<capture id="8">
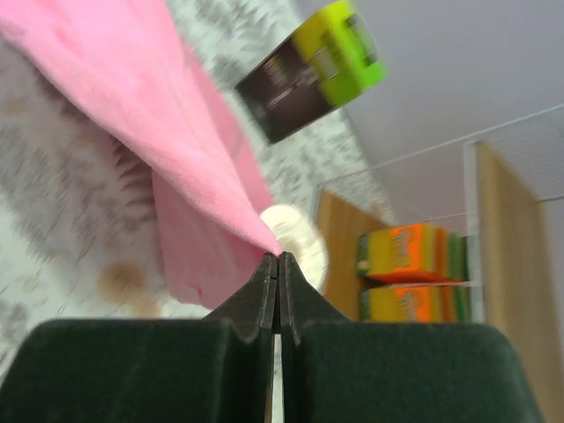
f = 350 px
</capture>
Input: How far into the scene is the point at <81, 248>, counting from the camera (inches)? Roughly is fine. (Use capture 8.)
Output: Approx. 13 inches.
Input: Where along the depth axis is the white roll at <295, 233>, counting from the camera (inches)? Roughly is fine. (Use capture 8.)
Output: Approx. 15 inches.
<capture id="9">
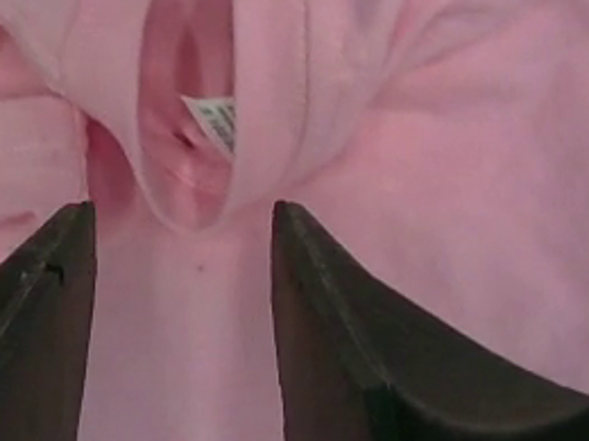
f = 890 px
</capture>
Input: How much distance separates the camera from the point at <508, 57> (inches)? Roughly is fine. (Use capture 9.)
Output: Approx. 9 inches.
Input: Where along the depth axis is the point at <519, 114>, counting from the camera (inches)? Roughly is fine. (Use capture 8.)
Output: Approx. 19 inches.
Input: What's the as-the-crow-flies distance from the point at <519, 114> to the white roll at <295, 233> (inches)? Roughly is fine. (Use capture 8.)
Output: Approx. 15 inches.
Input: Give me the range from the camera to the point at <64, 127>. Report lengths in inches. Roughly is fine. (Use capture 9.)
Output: Approx. 8 inches.
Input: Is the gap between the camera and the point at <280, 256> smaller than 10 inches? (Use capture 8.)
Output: Yes.
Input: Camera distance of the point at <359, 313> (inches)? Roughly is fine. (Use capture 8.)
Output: Approx. 21 inches.
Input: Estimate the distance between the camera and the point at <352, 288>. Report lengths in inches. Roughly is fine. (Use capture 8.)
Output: Approx. 22 inches.
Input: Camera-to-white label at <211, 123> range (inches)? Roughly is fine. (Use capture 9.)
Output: Approx. 8 inches.
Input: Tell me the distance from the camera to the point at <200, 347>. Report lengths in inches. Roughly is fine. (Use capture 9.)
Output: Approx. 9 inches.
